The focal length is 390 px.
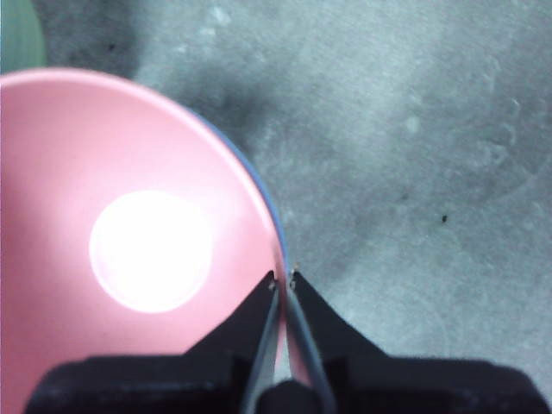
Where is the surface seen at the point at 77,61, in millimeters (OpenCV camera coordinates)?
(-120, -84, 228)

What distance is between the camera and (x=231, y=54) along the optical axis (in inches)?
8.76

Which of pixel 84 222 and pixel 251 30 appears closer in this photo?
pixel 84 222

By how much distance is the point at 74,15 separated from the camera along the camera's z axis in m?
0.228

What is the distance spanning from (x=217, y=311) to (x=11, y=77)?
0.117m

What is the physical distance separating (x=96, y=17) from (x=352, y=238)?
196 millimetres

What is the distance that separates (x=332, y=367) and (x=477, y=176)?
181 mm

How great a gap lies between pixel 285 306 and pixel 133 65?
0.588 feet

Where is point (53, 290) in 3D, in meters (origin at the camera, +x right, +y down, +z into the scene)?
(-0.102, 0.038, 0.175)

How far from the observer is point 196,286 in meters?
0.191

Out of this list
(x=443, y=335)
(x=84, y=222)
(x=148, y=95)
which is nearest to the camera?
(x=148, y=95)

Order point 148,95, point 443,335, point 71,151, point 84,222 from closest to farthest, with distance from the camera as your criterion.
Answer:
point 148,95 → point 71,151 → point 84,222 → point 443,335

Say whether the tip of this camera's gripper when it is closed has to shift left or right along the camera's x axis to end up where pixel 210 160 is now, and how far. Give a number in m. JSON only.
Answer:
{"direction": "left", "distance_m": 0.029}

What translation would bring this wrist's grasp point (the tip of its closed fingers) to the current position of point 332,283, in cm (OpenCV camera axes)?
(2.8, 1.8, 8.4)

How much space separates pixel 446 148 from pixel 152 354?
18.2 cm

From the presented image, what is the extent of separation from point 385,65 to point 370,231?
3.68 inches

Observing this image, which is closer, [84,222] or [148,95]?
[148,95]

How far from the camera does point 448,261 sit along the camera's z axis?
214mm

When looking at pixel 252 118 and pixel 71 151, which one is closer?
pixel 71 151

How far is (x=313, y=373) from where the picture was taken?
0.082 metres

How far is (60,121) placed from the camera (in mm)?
145

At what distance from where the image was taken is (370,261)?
0.710 feet

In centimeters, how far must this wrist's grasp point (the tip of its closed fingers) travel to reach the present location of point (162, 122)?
7.5

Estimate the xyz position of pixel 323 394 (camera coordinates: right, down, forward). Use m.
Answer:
(0.007, 0.035, 0.071)

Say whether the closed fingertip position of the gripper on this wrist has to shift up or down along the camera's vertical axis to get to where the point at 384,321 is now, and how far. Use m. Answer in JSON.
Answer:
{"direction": "down", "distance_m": 0.038}

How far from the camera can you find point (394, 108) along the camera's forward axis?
217 millimetres

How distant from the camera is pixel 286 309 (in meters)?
0.115
